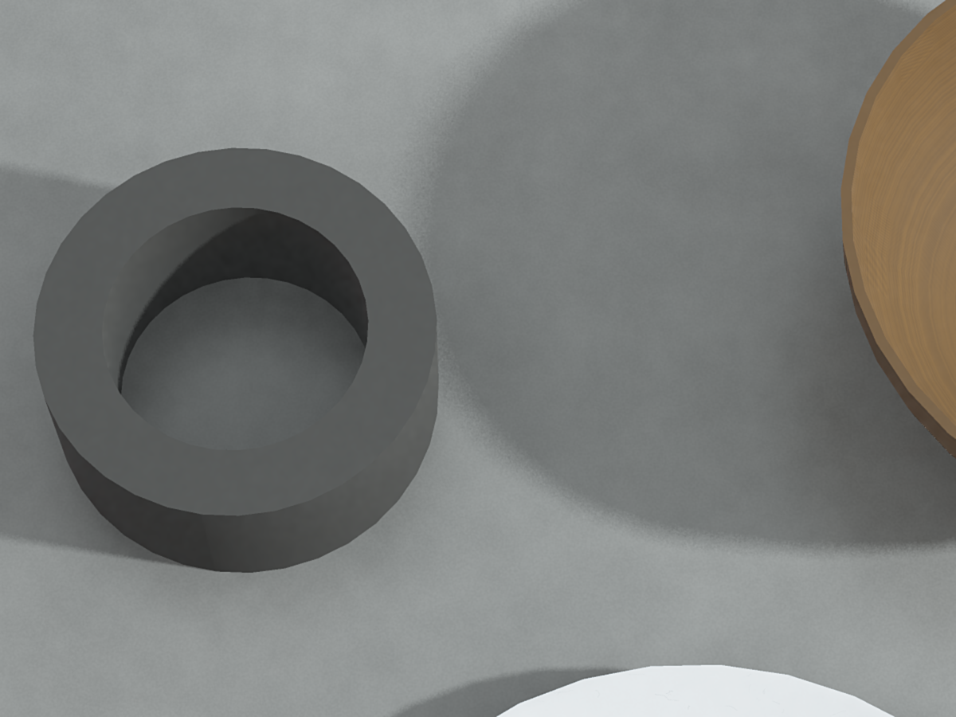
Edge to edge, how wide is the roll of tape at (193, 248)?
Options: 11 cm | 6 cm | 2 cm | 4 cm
11 cm
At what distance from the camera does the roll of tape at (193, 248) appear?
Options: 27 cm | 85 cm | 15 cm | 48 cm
85 cm
